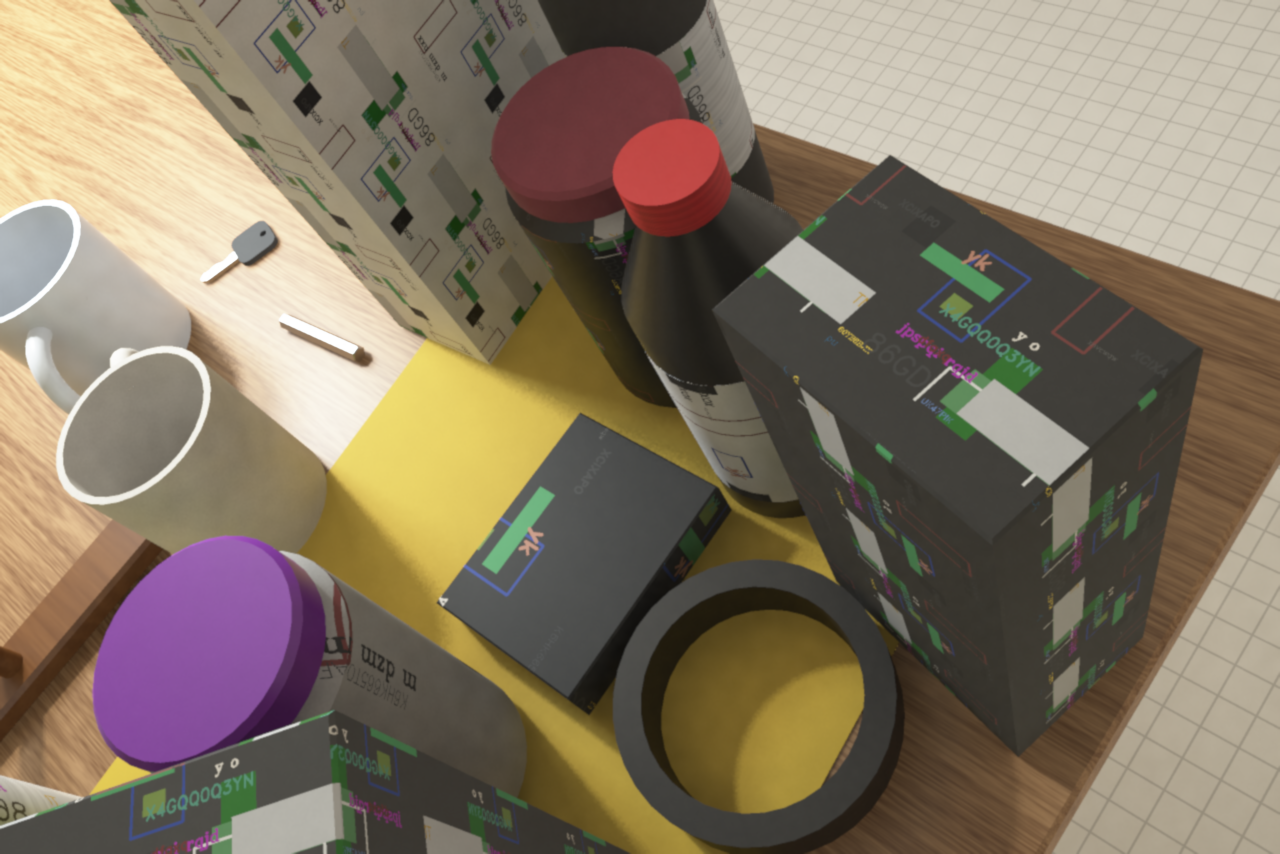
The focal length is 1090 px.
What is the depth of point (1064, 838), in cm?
114.3
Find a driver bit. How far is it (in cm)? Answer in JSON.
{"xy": [322, 337], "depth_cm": 53.4}
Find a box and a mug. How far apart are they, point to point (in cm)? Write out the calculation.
Box: at (585, 558), depth: about 41.0 cm
Mug: at (211, 473), depth: about 42.9 cm
Offset in the image plane: about 15.2 cm
Depth offset = 42.9 - 41.0 = 1.9 cm
Distance = sqrt(offset in the image plane^2 + depth offset^2) = sqrt(15.2^2 + 1.9^2) = 15.3 cm
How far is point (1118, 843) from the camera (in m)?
1.12
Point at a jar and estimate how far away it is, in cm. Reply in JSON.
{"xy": [285, 663], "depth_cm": 27.8}
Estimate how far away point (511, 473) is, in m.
0.47
